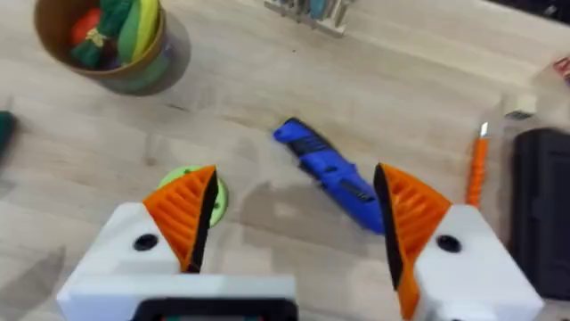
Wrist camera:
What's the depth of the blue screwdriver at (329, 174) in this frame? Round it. 43 cm
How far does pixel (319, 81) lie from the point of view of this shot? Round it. 49 cm
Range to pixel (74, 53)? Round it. 39 cm
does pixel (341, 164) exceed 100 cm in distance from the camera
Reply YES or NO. NO
